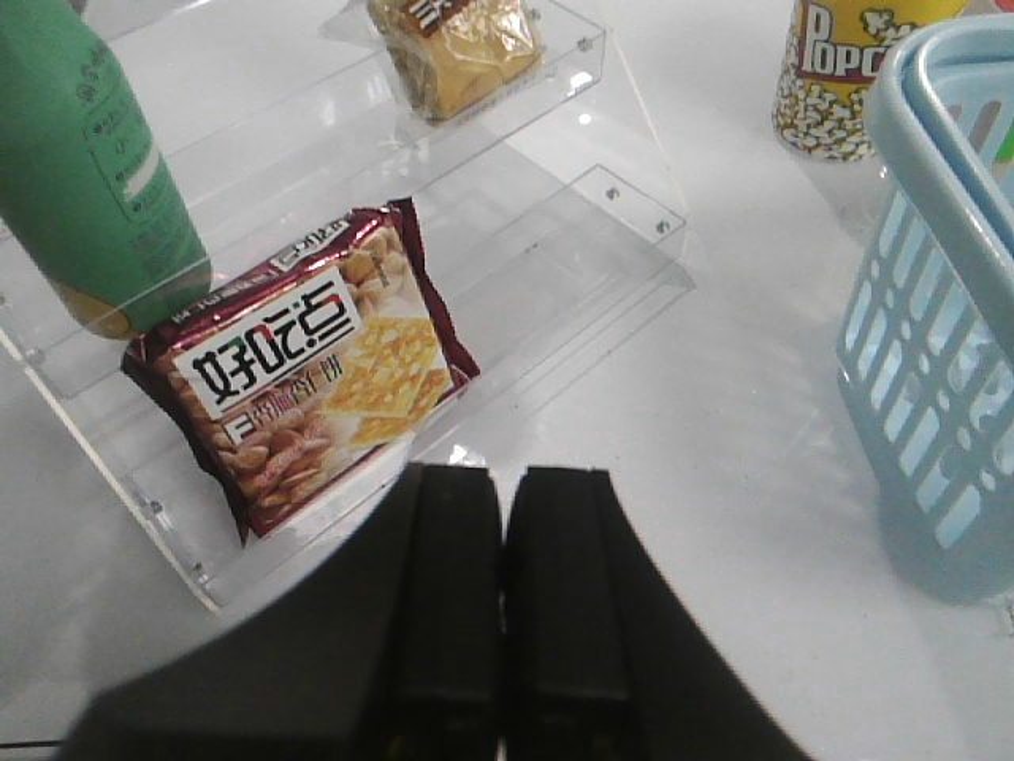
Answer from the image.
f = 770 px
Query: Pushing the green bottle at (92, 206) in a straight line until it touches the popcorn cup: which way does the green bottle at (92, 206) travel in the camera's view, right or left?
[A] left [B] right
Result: B
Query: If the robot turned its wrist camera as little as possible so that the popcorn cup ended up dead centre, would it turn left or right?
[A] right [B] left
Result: A
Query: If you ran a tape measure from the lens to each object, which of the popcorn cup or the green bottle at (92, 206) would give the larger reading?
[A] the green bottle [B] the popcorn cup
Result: B
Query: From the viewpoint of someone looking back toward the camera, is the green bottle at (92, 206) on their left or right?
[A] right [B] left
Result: A
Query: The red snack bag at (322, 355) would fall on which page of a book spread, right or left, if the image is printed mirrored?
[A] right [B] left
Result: A
